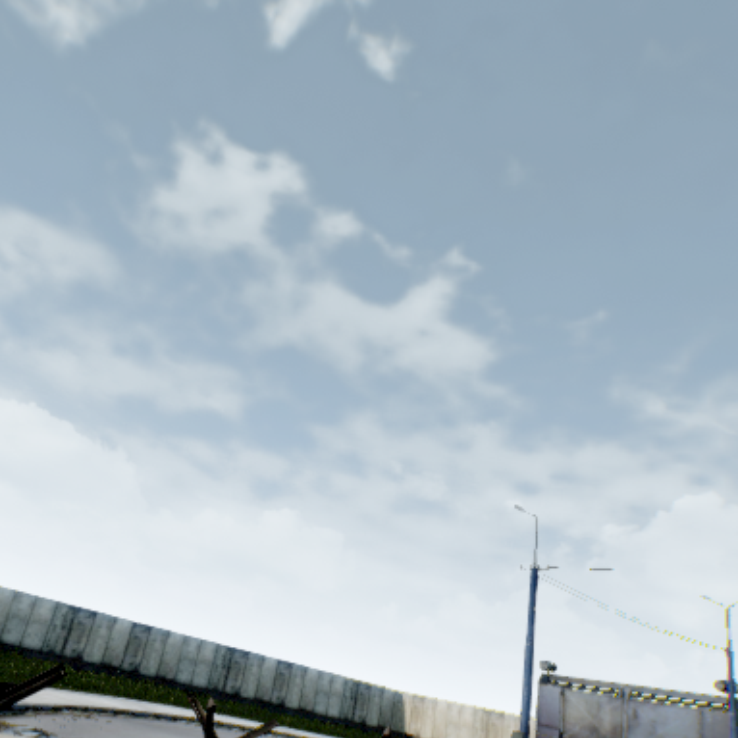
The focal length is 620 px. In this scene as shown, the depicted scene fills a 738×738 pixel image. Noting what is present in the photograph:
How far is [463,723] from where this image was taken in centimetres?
4193

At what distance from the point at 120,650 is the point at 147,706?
1496 cm

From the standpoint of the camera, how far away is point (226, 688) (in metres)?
38.1

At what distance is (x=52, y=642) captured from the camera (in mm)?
32397

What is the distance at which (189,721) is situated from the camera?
2189 centimetres

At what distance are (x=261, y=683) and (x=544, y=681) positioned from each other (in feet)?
60.2

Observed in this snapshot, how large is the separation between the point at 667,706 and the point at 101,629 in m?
32.0

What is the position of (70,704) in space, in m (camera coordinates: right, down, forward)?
(-8.96, 10.12, 16.46)

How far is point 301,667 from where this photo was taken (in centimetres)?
4207

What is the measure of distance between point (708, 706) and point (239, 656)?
87.6ft

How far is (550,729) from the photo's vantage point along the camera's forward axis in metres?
37.6

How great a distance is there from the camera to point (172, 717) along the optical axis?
21.1m

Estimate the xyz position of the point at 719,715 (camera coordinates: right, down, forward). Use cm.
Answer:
(1698, 1751, 3196)

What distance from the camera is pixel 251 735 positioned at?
10.3 metres

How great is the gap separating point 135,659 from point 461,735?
2284 centimetres

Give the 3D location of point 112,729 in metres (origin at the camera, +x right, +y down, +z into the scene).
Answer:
(-7.04, 9.95, 15.16)

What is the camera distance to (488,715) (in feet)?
134
